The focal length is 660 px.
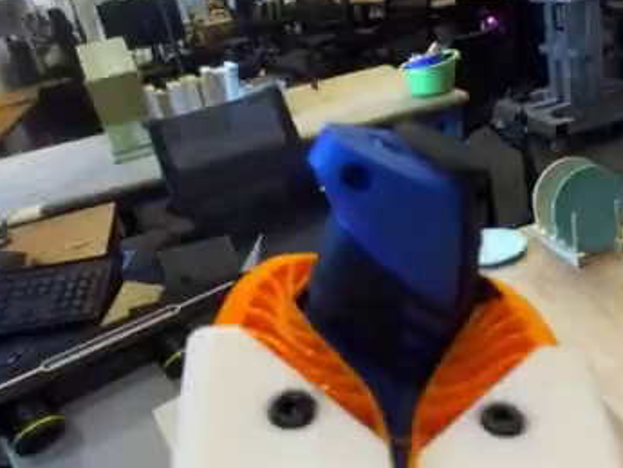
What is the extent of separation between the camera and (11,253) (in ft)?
6.00

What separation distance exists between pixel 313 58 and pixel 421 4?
952mm

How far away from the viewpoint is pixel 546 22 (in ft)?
13.20

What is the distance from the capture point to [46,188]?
2358mm

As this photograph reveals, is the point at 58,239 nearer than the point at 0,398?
No

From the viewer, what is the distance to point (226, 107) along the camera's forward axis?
223.9cm

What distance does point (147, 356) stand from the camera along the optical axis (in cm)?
30.9

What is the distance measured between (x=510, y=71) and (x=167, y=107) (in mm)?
2974

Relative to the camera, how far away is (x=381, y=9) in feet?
18.04

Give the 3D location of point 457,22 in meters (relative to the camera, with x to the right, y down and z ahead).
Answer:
(1.137, -1.645, 5.034)

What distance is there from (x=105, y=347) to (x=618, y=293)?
0.67 meters

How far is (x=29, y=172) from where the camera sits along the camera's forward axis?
8.651ft

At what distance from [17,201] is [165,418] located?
218.7cm

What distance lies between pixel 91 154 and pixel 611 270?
2294mm

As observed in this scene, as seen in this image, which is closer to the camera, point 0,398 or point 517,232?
point 0,398

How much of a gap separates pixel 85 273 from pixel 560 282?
725 millimetres

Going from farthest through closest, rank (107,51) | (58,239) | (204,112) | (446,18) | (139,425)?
(446,18), (107,51), (204,112), (58,239), (139,425)

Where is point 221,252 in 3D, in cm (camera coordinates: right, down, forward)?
(-17.1, 3.5, 130.6)

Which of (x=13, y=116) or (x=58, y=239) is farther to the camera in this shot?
(x=13, y=116)

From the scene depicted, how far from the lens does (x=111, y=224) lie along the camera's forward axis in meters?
1.80

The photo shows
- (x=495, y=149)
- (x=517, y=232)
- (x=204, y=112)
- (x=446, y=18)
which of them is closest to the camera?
(x=517, y=232)

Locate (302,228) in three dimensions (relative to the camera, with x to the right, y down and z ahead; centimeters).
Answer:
(-2.5, -1.8, 217.2)

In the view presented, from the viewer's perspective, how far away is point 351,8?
5.58 m
